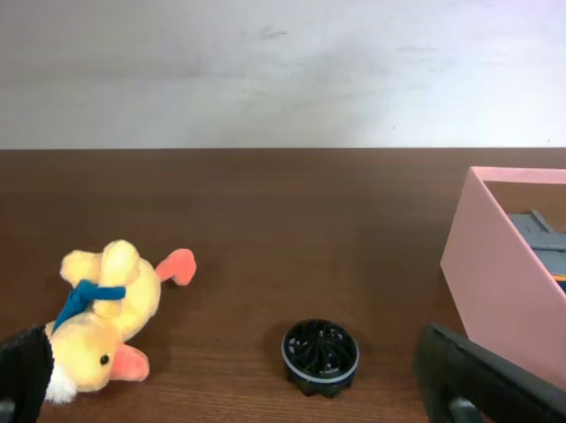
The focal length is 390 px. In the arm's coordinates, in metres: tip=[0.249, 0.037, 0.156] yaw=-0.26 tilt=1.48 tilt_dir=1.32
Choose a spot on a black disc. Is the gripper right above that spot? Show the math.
Black disc: pixel (319, 354)
Going straight down, the gripper lands: below the image
Error right in the image ≈ 0.050 m
Error up in the image ≈ 0.108 m
Image right, in the arm's axes = (cos(yaw), sin(yaw)) = (cos(-0.26), sin(-0.26)) = (0.966, -0.257)
Image up, in the arm's axes = (-sin(yaw), cos(yaw)) = (0.257, 0.966)
Move = error right × image right + error up × image up = 0.050 × (0.966, -0.257) + 0.108 × (0.257, 0.966) = (0.076, 0.091) m
New position = tip + move = (0.249, 0.037) + (0.076, 0.091) = (0.325, 0.128) m
Length of the move = √(0.076² + 0.091²) = 0.119 m
Lined up (within 0.02 m)? 0.119 ≥ 0.02, so no
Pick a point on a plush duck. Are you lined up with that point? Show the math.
Plush duck: pixel (109, 316)
Going straight down, the gripper lands: below the image
Error right in the image ≈ -0.095 m
Error up in the image ≈ 0.126 m
Image right, in the arm's axes = (cos(yaw), sin(yaw)) = (cos(-0.26), sin(-0.26)) = (0.966, -0.257)
Image up, in the arm's axes = (-sin(yaw), cos(yaw)) = (0.257, 0.966)
Move = error right × image right + error up × image up = -0.095 × (0.966, -0.257) + 0.126 × (0.257, 0.966) = (-0.059, 0.146) m
New position = tip + move = (0.249, 0.037) + (-0.059, 0.146) = (0.190, 0.183) m
Length of the move = √((-0.059)² + 0.146²) = 0.157 m
Lined up (within 0.02 m)? 0.157 ≥ 0.02, so no
